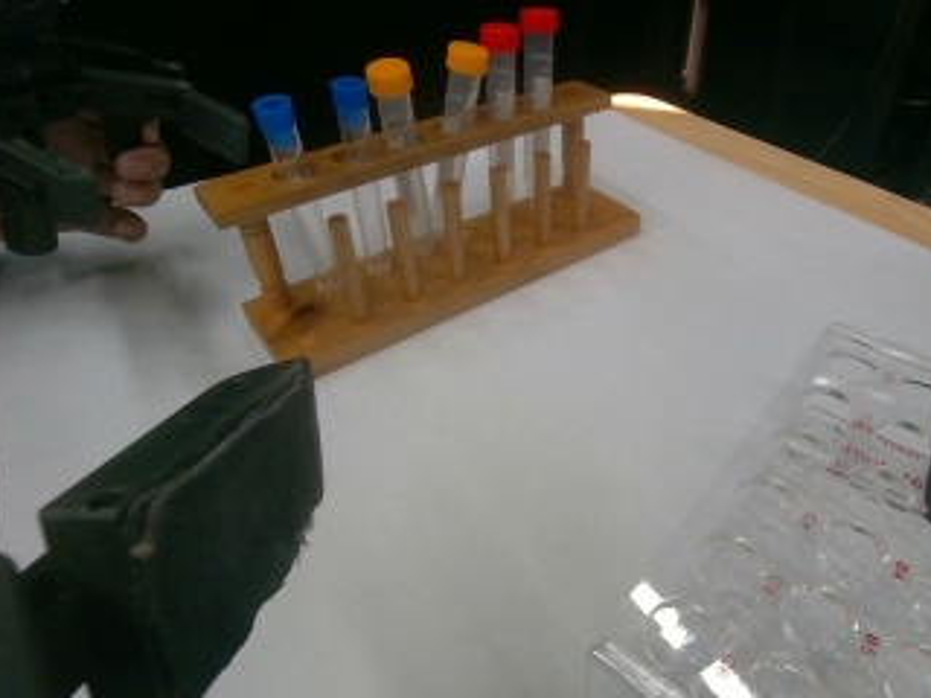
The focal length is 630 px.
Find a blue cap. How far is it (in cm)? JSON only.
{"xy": [274, 106], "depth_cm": 28.1}
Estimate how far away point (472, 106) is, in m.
0.345
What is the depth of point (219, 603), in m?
0.065
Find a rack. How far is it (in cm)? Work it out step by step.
Location: (510, 245)
Opposite edges: (258, 278), (592, 187)
Size in pixels = √((592 - 258)² + (278 - 187)²) = 346 px
Real size ≈ 19.5 cm
Depth = focal length × real size / size in pixels = 630 × 19.5 / 346 = 35.5 cm
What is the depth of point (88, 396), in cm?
31.1
